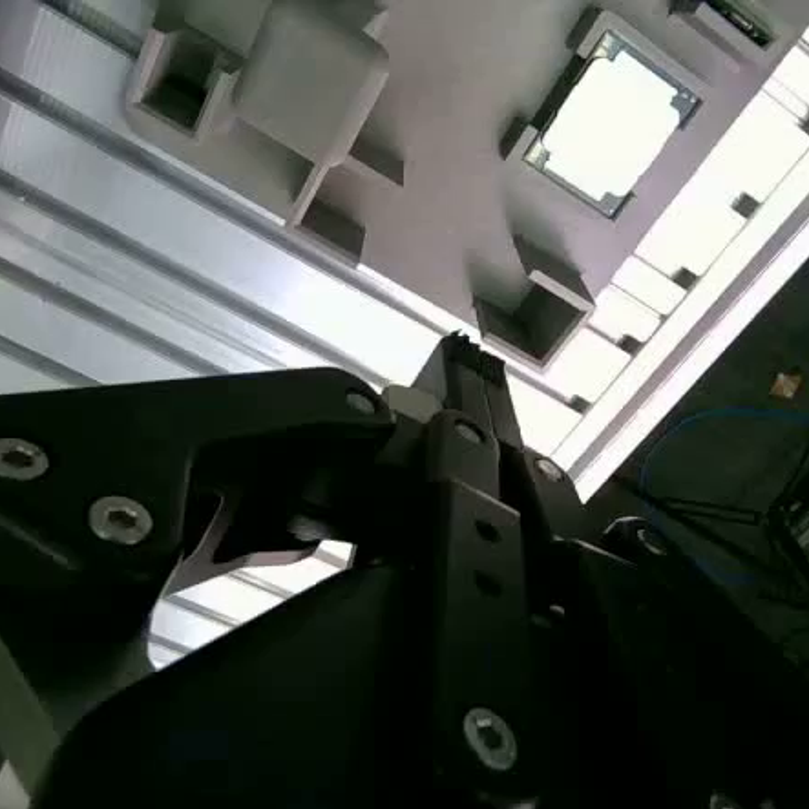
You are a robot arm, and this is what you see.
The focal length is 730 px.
I need the width of the cpu at <609, 126>. A rough figure will do.
Answer:
4 cm
Taking depth into account, what's the distance between the cpu at <609, 126> and the fixture at <422, 148>? A rough figure will do.
Answer:
7 cm
Give me the range from the camera to the cpu at <609, 126>. A rough figure will do.
Answer:
28 cm
